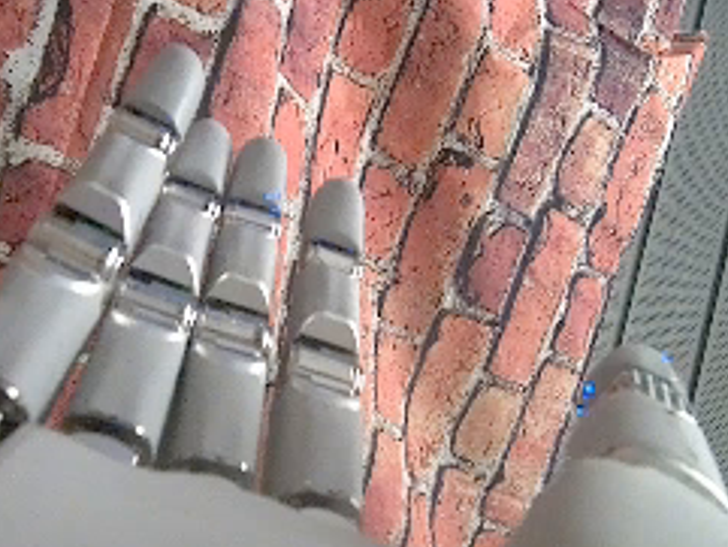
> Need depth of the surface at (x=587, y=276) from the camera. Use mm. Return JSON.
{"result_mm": 797}
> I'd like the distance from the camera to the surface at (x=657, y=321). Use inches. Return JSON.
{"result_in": 59.7}
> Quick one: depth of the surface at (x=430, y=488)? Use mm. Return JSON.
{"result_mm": 766}
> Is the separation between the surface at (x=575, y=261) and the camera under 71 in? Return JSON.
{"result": true}
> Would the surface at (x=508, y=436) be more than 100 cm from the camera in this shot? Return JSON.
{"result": false}
